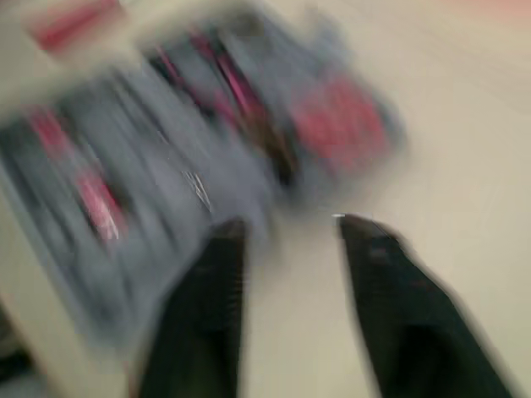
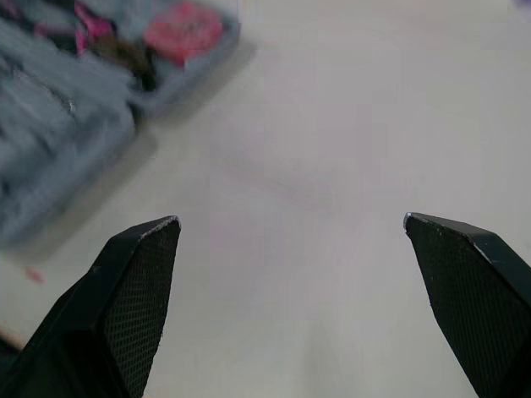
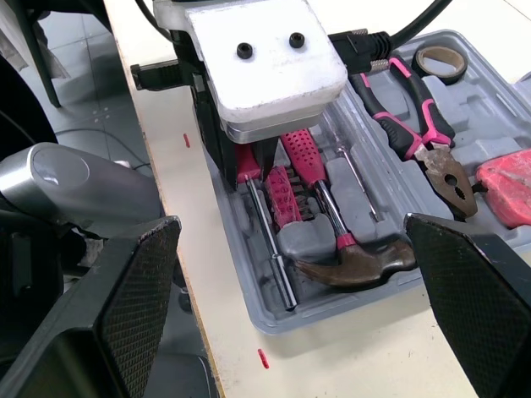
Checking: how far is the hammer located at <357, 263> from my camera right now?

I'd say 20.7 centimeters.

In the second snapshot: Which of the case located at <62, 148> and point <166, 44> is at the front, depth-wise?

The case located at <62, 148> is in front.

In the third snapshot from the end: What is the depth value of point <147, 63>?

The depth is 27.2 centimeters.

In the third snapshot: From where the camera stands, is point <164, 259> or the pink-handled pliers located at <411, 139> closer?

Point <164, 259>.

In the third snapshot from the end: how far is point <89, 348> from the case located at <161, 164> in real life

Close to 11.9 centimeters.

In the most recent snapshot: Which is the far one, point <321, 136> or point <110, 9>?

My answer is point <110, 9>.

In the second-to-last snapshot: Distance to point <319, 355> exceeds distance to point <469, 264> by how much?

Roughly 9.2 centimeters farther from the camera.

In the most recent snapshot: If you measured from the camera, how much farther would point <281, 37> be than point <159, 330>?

3.4 centimeters.

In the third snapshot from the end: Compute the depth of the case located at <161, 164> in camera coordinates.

22.7 centimeters from the camera.

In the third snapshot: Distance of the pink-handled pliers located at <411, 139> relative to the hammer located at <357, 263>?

10.6 centimeters or so.

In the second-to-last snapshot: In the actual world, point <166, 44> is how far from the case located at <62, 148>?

~11.5 centimeters

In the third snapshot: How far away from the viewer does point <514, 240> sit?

Close to 20.9 centimeters.

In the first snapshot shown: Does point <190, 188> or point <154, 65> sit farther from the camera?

My answer is point <154, 65>.

